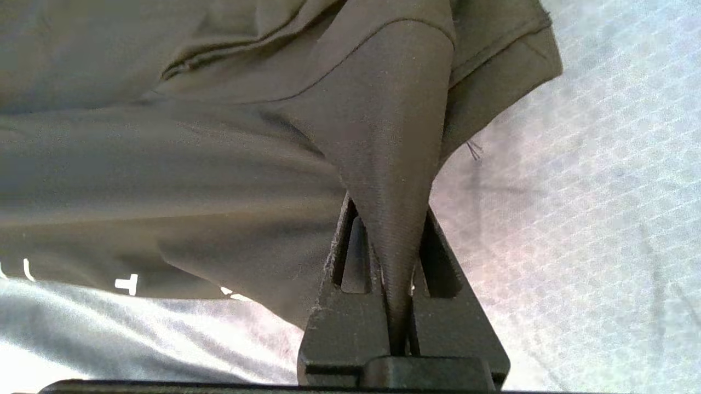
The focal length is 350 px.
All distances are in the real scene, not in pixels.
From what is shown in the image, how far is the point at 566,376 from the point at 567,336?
0.080ft

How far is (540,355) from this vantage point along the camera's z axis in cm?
19.5

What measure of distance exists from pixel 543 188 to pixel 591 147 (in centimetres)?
2.9

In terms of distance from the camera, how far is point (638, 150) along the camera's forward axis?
0.531 feet

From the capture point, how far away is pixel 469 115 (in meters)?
0.162

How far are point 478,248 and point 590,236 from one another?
0.054m

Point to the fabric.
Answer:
(395, 218)

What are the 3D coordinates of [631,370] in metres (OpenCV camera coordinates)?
(0.144, 0.089, 0.180)

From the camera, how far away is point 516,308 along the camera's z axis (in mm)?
195

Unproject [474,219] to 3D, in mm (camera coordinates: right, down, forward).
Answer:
(68, 12, 195)

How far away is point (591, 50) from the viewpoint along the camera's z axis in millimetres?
159

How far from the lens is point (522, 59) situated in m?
0.156

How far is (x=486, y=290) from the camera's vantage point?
19.9cm

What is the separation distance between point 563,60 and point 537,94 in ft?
0.059

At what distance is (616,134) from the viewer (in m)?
0.164
